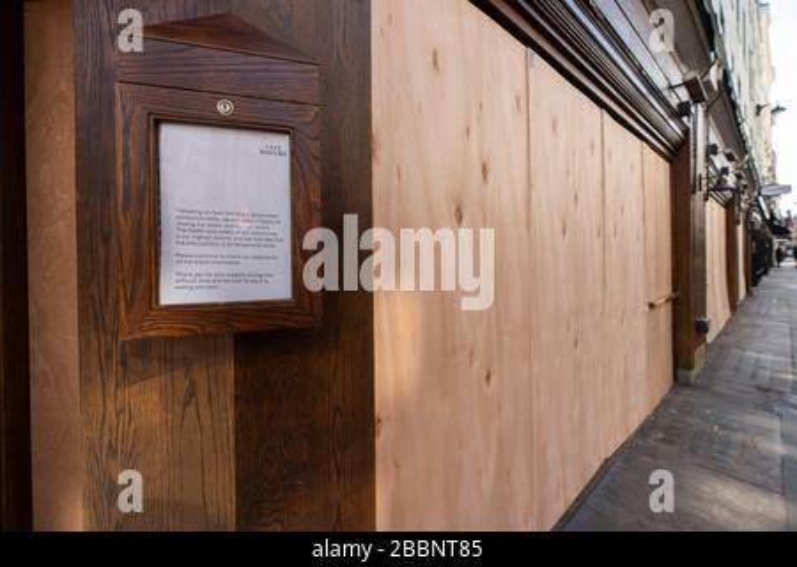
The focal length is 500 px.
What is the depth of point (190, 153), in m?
0.892
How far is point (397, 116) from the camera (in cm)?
116.3
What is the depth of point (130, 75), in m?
0.867
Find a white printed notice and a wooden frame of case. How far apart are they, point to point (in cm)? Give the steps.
White printed notice: pixel (224, 215), depth: about 91.9 cm
Wooden frame of case: pixel (146, 199), depth: about 87.7 cm
Gap in the image plane: about 12.4 cm
Depth gap = 91.9 - 87.7 = 4.2 cm
Distance = sqrt(gap in the image plane^2 + depth gap^2) = sqrt(12.4^2 + 4.2^2) = 13.1 cm
